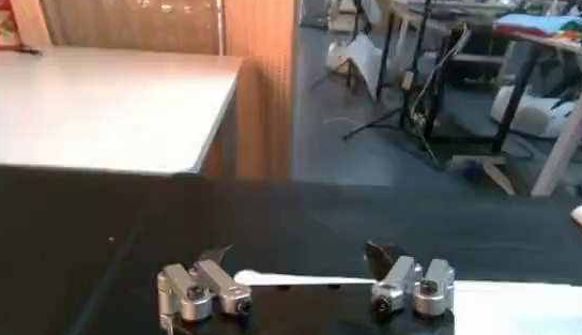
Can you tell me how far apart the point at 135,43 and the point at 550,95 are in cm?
270.5

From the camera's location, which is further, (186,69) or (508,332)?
(186,69)

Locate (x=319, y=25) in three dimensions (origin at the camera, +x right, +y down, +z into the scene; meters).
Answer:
(0.466, -2.355, 5.843)

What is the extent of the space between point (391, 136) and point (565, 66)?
4.371 ft

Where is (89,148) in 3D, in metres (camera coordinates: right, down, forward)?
(-0.271, -0.026, 0.467)

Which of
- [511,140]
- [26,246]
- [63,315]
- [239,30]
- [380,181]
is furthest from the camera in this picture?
[511,140]

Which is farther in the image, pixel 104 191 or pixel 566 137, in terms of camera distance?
pixel 566 137

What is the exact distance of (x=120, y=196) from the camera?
382mm

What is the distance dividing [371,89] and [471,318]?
299.1cm

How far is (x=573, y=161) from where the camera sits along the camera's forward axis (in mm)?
2345

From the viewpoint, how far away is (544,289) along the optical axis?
0.305 meters

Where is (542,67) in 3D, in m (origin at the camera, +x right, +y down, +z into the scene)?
(1.932, -0.764, 2.728)

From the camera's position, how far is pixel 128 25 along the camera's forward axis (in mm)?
1029

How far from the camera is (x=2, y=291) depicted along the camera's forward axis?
0.272m

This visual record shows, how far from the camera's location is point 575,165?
2.287 m

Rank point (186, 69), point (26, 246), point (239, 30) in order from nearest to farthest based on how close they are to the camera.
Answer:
point (26, 246) < point (186, 69) < point (239, 30)

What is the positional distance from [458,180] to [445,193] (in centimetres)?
176.3

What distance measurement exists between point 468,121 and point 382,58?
0.916 m

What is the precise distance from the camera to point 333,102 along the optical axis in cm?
300.1

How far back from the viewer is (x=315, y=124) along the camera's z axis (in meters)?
2.588

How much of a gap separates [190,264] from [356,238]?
0.158 meters

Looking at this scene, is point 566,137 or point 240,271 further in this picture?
point 566,137

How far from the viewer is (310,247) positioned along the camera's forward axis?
33.2cm
